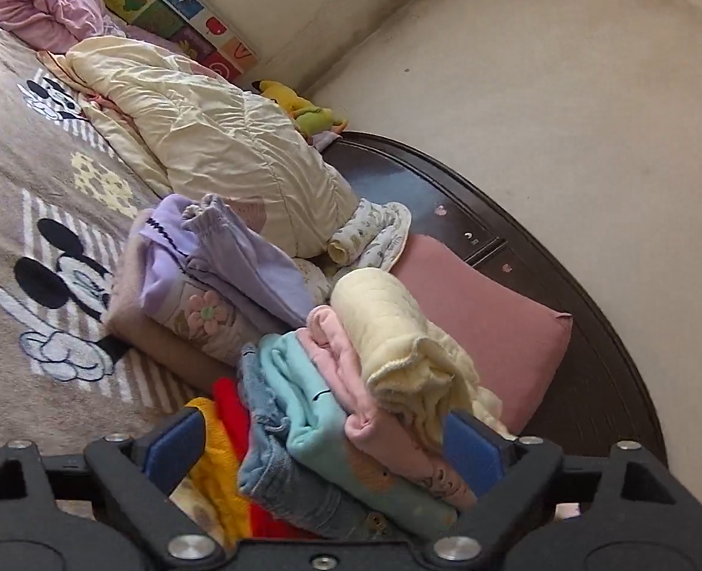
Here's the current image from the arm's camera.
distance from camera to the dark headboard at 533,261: 102.8 cm.
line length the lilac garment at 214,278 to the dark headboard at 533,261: 82.2 cm.
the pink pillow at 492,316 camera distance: 91.5 cm.
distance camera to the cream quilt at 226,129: 92.9 cm.
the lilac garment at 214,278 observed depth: 45.5 cm.
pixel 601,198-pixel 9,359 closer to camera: Pixel 9,359.
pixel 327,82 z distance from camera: 185.0 cm.
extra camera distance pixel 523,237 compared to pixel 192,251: 63.0 cm.
